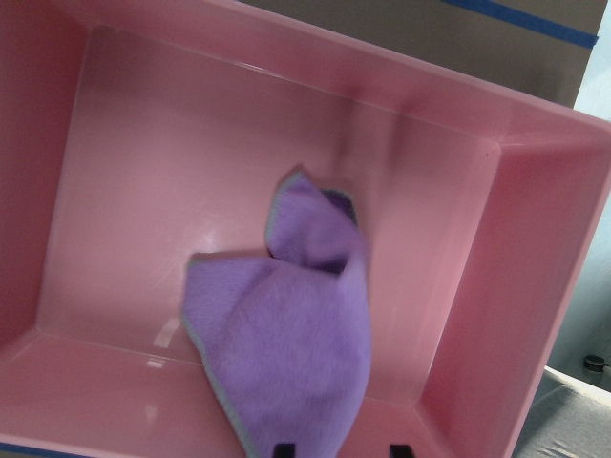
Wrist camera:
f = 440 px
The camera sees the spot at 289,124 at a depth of 12.2 inches.
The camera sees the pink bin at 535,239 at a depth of 11.0 inches.
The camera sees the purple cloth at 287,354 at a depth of 12.1 inches.
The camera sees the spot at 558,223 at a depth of 10.4 inches.
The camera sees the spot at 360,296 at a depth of 11.5 inches.
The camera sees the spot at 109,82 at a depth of 11.5 inches.
